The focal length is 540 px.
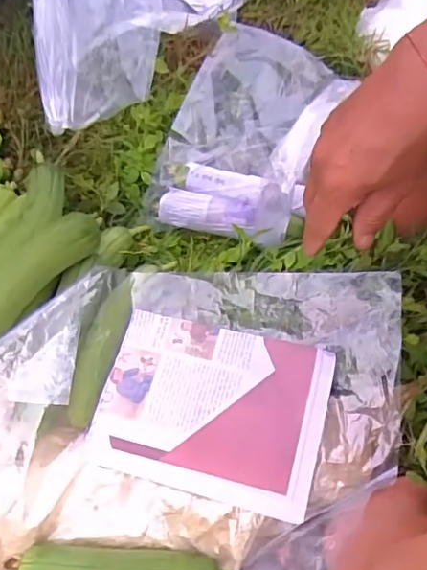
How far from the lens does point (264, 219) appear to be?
0.75 m

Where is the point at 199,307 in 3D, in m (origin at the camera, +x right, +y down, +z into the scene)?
(-0.017, 0.029, 0.714)

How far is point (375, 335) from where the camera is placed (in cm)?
63.9

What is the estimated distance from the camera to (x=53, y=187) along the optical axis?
72.7cm

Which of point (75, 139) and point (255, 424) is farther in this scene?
point (75, 139)

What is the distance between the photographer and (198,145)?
838 millimetres

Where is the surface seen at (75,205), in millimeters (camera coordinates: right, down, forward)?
(-214, -125, 851)

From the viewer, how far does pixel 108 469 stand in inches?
26.27

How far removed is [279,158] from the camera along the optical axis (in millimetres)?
681

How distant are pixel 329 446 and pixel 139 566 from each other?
0.25m

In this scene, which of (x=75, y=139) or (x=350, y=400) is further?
(x=75, y=139)

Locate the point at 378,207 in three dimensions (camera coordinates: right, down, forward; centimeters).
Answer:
(12.3, -5.8, 38.9)

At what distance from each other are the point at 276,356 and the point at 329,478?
0.15m

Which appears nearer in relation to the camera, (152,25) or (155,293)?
(155,293)

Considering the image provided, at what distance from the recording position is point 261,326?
0.69 m

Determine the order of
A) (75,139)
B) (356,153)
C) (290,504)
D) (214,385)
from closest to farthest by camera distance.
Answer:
(356,153) < (290,504) < (214,385) < (75,139)

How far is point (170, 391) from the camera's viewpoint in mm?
682

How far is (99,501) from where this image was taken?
2.183 ft

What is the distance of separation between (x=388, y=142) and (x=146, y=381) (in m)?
0.45

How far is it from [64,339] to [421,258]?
18.07 inches

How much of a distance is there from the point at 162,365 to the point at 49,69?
504 millimetres

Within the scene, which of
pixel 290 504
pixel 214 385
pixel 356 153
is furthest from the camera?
pixel 214 385

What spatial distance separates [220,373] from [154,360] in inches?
3.43
